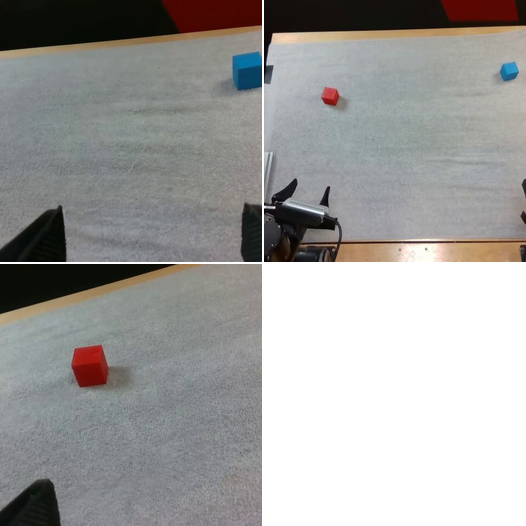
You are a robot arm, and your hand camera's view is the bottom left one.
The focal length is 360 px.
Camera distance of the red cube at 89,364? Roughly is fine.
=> 456 mm
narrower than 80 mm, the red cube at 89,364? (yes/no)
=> Yes
